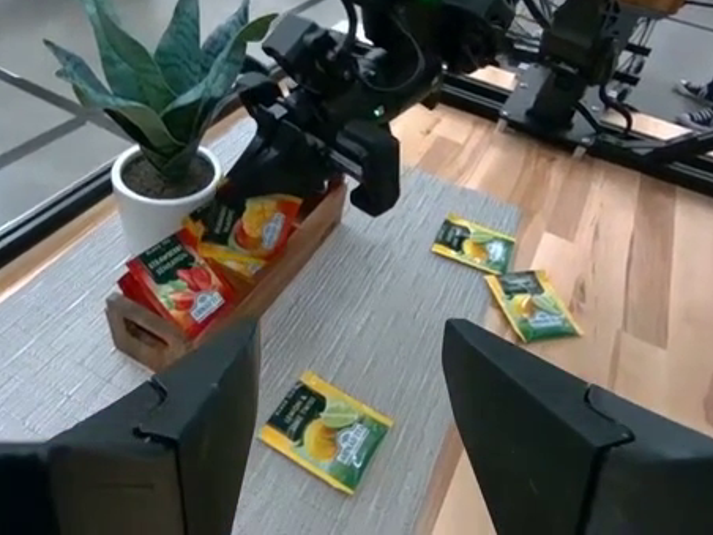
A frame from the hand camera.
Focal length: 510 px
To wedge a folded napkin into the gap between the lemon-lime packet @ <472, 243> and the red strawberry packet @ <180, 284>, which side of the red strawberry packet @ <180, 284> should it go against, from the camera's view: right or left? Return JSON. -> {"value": "right"}
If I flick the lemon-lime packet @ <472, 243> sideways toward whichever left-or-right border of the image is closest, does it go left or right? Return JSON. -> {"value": "right"}
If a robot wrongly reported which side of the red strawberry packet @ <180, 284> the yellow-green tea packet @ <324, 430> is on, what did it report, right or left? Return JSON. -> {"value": "left"}
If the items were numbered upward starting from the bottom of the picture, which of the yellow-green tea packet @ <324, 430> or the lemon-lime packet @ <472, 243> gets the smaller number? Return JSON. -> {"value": "the yellow-green tea packet"}
